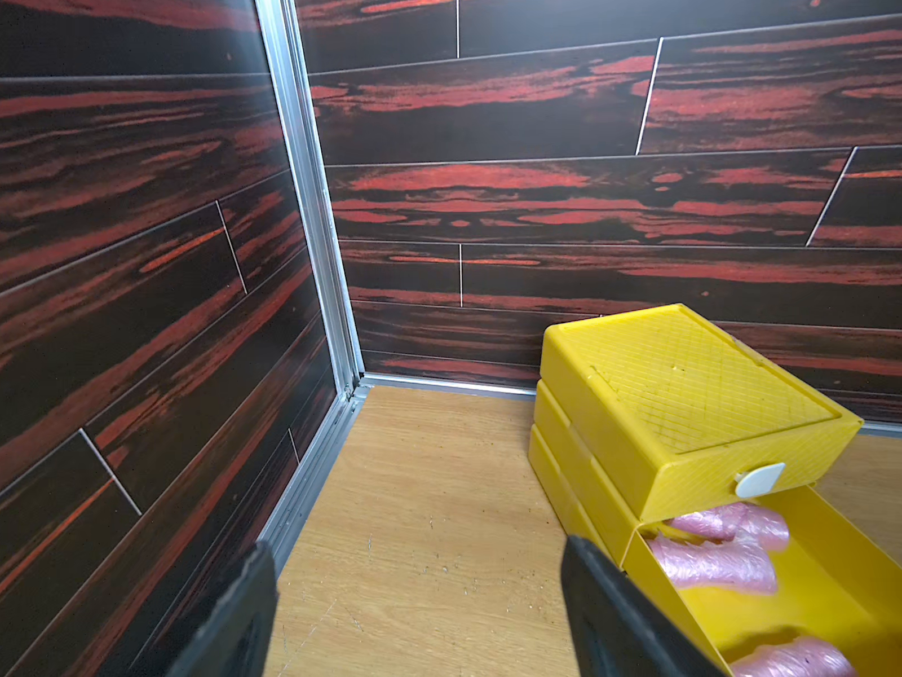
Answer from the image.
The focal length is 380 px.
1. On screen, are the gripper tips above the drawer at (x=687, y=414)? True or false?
False.
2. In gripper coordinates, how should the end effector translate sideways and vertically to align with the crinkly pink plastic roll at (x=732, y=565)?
10.9 inches to the right / 8.7 inches down.
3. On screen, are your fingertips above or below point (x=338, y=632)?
Above.
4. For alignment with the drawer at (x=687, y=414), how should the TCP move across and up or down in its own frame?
9.4 inches to the right / 4.4 inches down.
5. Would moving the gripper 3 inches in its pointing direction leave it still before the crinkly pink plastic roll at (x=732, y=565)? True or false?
True.
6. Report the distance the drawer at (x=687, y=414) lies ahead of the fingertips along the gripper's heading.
8.1 inches.
